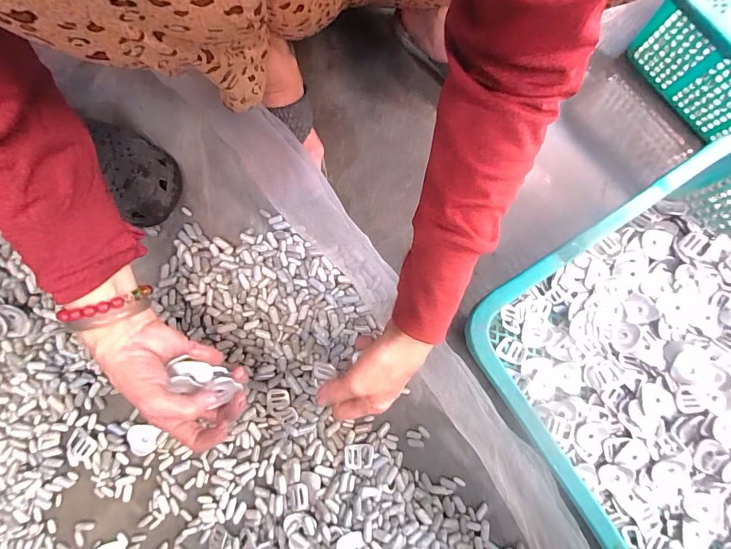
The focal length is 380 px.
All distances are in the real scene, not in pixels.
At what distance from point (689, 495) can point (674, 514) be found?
0.028 meters

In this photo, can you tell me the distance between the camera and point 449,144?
29.1 centimetres

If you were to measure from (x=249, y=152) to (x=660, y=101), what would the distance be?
552 millimetres

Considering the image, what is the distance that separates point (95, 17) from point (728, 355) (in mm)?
595

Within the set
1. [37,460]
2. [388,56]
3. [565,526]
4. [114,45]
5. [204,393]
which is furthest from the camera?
[388,56]

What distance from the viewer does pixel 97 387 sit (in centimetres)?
43.5

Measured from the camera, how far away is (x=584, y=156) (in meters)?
0.512

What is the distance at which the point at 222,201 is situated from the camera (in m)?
0.454

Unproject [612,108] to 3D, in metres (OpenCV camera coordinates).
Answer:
(0.339, -0.228, 0.523)

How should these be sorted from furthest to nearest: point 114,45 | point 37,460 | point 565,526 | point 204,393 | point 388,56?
point 388,56 → point 37,460 → point 565,526 → point 204,393 → point 114,45

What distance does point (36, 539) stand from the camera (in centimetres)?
41.1

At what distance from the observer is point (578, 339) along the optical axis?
0.446 metres

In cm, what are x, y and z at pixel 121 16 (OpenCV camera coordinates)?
(-11.0, -11.6, 17.2)

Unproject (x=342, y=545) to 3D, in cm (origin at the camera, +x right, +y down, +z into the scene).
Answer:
(-2.3, 27.1, 38.1)

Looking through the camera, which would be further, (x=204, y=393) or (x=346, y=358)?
(x=346, y=358)

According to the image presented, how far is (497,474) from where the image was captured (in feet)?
1.171

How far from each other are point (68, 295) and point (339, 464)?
1.005 ft

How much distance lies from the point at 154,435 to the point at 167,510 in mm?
81

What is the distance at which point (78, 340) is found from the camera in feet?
1.394

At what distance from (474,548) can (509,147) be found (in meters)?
0.418

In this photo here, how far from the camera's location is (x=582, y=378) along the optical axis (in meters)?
0.444

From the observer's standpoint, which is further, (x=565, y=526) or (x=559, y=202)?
(x=559, y=202)

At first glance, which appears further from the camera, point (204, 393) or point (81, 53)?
point (204, 393)
